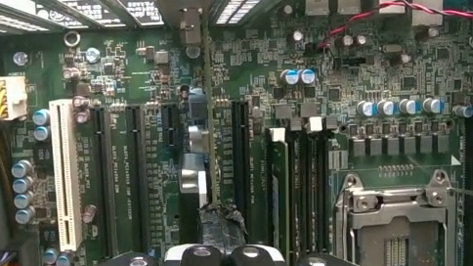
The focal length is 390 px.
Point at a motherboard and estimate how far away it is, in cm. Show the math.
Position in the image: (323, 138)
Edge pixels: (12, 127), (463, 146)
Size in pixels = √((463 - 12)² + (146 - 127)²) = 451 px
Physical size ≈ 27.2 cm
Distance = focal length × physical size / size in pixels = 390 × 27.2 / 451 = 23.5 cm
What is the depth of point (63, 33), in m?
0.221
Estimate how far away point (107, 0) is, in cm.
13.9
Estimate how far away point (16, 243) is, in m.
0.215
